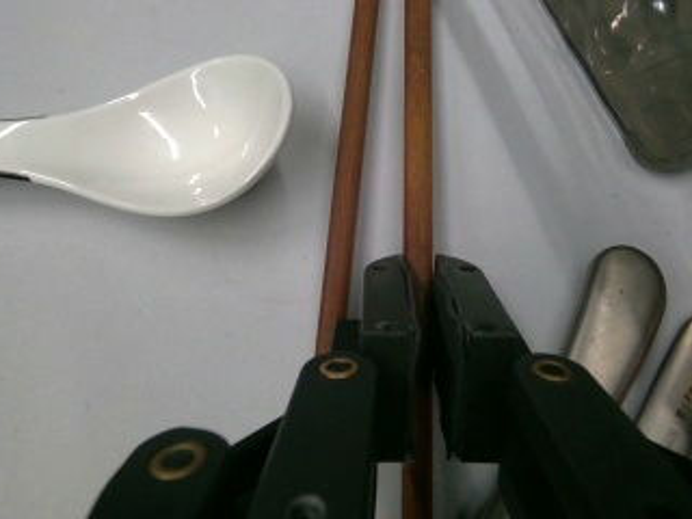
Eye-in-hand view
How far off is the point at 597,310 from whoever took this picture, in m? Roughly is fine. 0.10 m.
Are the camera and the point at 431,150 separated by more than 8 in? Nope
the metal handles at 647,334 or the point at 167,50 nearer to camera The metal handles at 647,334 is closer.
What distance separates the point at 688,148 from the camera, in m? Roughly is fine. That's 0.10 m.
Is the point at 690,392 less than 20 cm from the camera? Yep
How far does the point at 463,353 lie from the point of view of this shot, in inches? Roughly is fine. The camera is 3 in from the point at 463,353.
